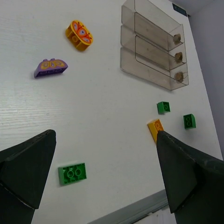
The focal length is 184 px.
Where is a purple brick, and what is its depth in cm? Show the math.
Location: (50, 67)
Opposite edges: (36, 69), (66, 63)
Size in the image = √((66 − 36)² + (69 − 63)²) = 31 px
Actual size ≈ 6.2 cm
Distance = focal length × actual size ÷ size in the image = 184 × 6.2 ÷ 31 = 36.8 cm
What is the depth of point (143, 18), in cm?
61.9
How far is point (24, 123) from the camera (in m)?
0.334
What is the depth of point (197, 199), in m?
0.078
